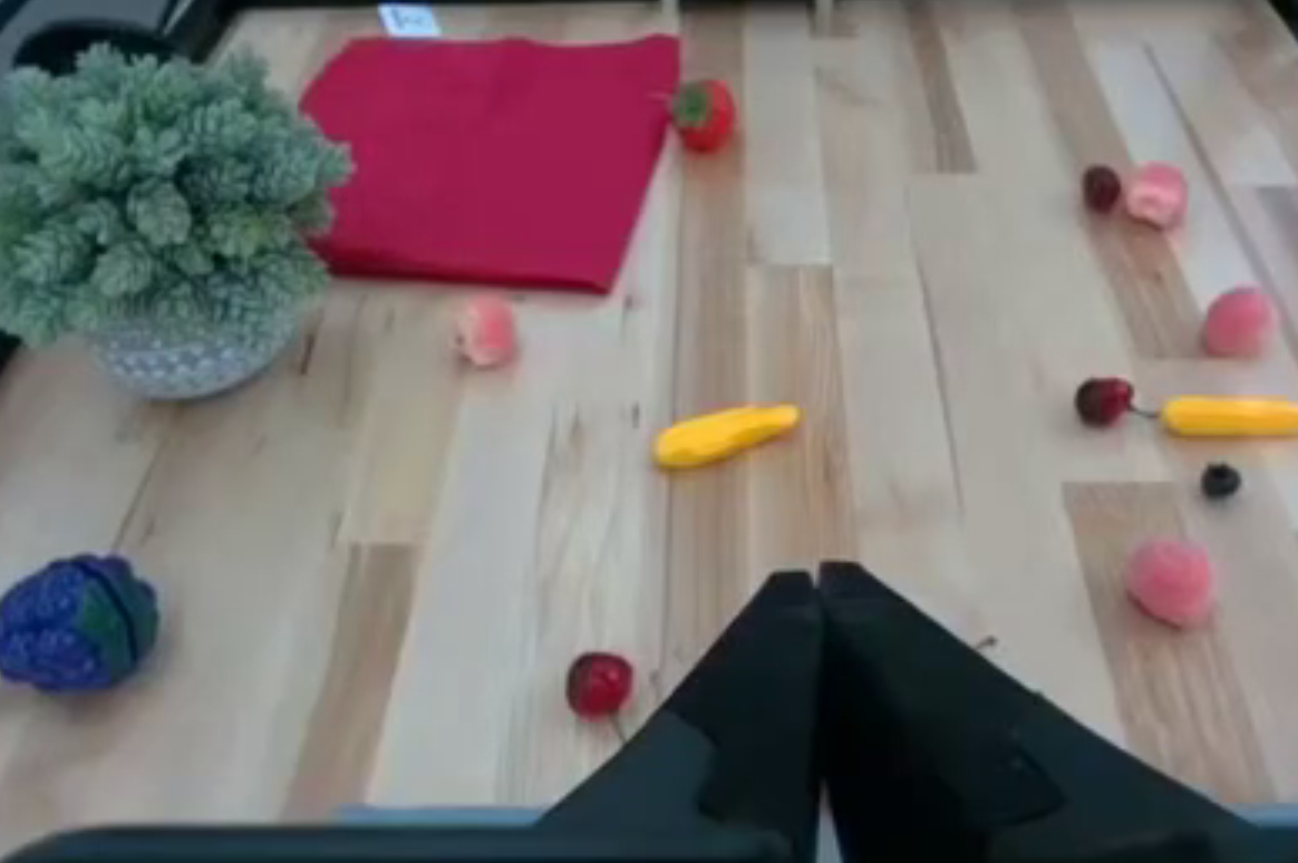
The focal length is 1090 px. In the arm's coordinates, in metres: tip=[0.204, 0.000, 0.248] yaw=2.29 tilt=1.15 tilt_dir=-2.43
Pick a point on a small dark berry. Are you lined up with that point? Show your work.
Small dark berry: pixel (1222, 480)
Where the gripper would land if it went straight down: below the image
Error right in the image ≈ 0.201 m
Error up in the image ≈ 0.240 m
Image right, in the arm's axes = (cos(yaw), sin(yaw)) = (cos(2.29), sin(2.29)) = (-0.659, 0.752)
Image up, in the arm's axes = (-sin(yaw), cos(yaw)) = (-0.752, -0.659)
Move = error right × image right + error up × image up = 0.201 × (-0.659, 0.752) + 0.240 × (-0.752, -0.659) = (-0.313, -0.007) m
Goal = tip + move = (0.204, 0.000) + (-0.313, -0.007) = (-0.109, -0.007) m
Distance to move = √((-0.313)² + (-0.007)²) = 0.313 m
Lined up (within 0.02 m)? 0.313 ≥ 0.02, so no
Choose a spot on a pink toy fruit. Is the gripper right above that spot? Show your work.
Pink toy fruit: pixel (1172, 566)
Where the gripper would land if it went straight down: below the image
Error right in the image ≈ 0.164 m
Error up in the image ≈ 0.192 m
Image right, in the arm's axes = (cos(yaw), sin(yaw)) = (cos(2.29), sin(2.29)) = (-0.659, 0.752)
Image up, in the arm's axes = (-sin(yaw), cos(yaw)) = (-0.752, -0.659)
Move = error right × image right + error up × image up = 0.164 × (-0.659, 0.752) + 0.192 × (-0.752, -0.659) = (-0.252, -0.003) m
Goal = tip + move = (0.204, 0.000) + (-0.252, -0.003) = (-0.048, -0.003) m
Distance to move = √((-0.252)² + (-0.003)²) = 0.252 m
Lined up (within 0.02 m)? 0.252 ≥ 0.02, so no
